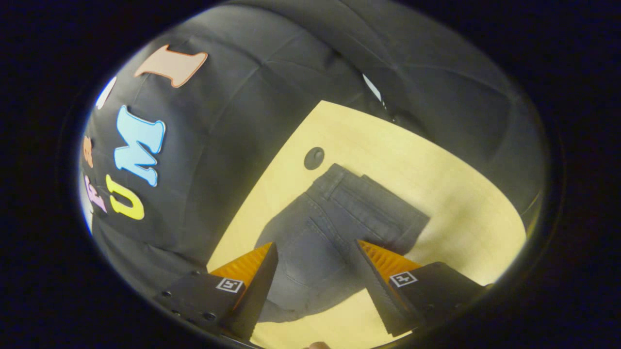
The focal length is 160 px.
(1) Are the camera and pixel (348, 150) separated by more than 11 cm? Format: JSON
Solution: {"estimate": true}
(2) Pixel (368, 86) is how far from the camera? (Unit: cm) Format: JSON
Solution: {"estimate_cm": 49.8}
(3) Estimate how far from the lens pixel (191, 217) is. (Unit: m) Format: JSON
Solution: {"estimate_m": 0.573}
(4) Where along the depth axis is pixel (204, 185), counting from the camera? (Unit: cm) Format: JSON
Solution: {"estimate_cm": 51.9}
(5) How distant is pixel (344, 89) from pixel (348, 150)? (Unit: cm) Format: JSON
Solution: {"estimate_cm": 41.0}
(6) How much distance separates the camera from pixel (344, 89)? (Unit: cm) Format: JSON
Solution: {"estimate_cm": 50.0}
